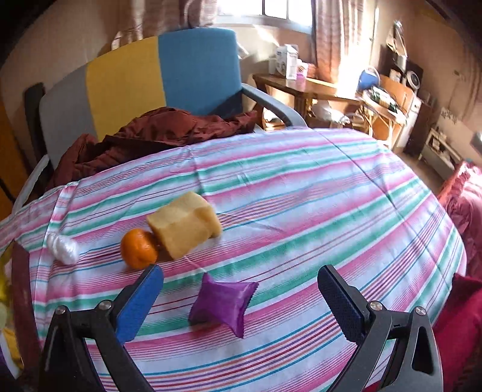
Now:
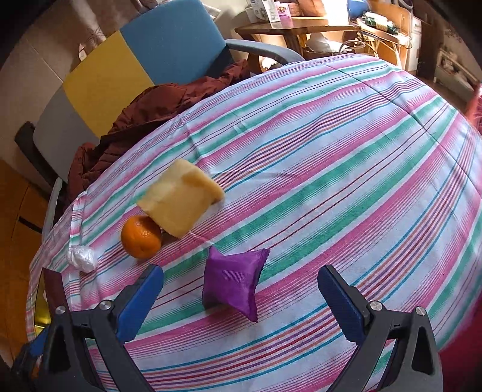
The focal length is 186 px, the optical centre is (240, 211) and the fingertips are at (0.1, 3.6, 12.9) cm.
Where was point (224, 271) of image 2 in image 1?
[219, 293]
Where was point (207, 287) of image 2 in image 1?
[201, 304]
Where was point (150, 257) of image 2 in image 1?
[142, 269]
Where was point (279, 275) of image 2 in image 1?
[259, 306]
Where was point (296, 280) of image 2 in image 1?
[272, 311]
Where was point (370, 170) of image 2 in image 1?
[342, 236]
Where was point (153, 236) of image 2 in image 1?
[153, 251]
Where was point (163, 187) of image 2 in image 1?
[177, 212]
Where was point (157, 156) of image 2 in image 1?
[162, 178]
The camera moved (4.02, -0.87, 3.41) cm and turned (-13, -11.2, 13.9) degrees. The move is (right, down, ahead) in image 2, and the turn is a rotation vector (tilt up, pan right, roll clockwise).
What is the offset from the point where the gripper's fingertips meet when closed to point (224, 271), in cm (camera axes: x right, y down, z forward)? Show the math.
Match in image 1: (219, 293)
Lens distortion: small
Corrected for the turn = (219, 293) rotated by (13, 11.2, -13.9) degrees = (270, 245)
Disparity in x = 270 - 224 = 46 px
Pixels from centre = 270 - 240 = 30 px
Depth = (focal length × move right - pixels from centre × move ahead) / disparity = (186 × 4.02 - 30 × 3.41) / 46 = (747.72 - 102.3) / 46 = 645.42 / 46 = 14.0 cm
Right of the camera ≈ -1.2 cm
Down from the camera ≈ 4.7 cm
Offset = (right, down, depth) - fingertips = (-1.2, 4.7, 14.0) - (0.1, 3.6, 12.9) = (-1.3, 1.1, 1.1) cm
Between the fingers? maybe
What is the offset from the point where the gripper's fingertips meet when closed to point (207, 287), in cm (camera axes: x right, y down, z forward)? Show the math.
Match in image 1: (201, 304)
Lens distortion: large, but it mostly cancels out here
Corrected for the turn = (201, 304) rotated by (13, 11.2, -13.9) degrees = (256, 257)
Disparity in x = 256 - 207 = 49 px
Pixels from centre = 256 - 240 = 16 px
Depth = (focal length × move right - pixels from centre × move ahead) / disparity = (186 × 4.02 - 16 × 3.41) / 49 = (747.72 - 54.56) / 49 = 693.16 / 49 = 14.1 cm
Right of the camera ≈ -2.6 cm
Down from the camera ≈ 6.2 cm
Offset = (right, down, depth) - fingertips = (-2.6, 6.2, 14.1) - (0.1, 3.6, 12.9) = (-2.7, 2.6, 1.2) cm
Between the fingers? no
